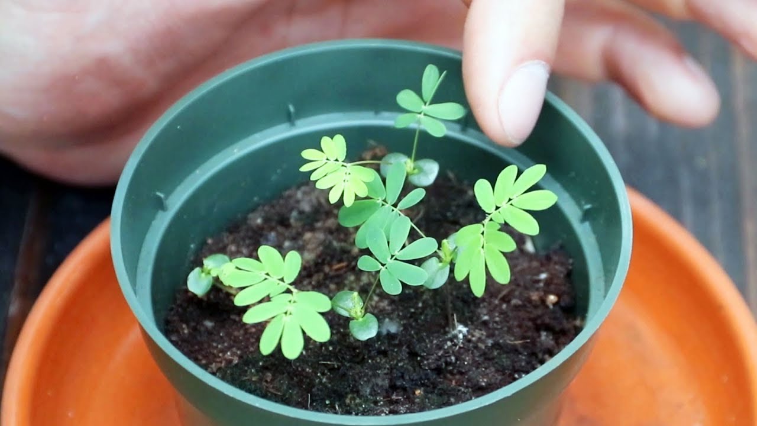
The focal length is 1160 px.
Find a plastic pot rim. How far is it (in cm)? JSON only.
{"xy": [341, 418], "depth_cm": 20.0}
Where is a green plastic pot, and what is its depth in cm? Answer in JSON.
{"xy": [267, 150], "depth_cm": 26.2}
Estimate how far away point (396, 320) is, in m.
0.245
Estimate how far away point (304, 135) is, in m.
0.262
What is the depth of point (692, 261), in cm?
27.4
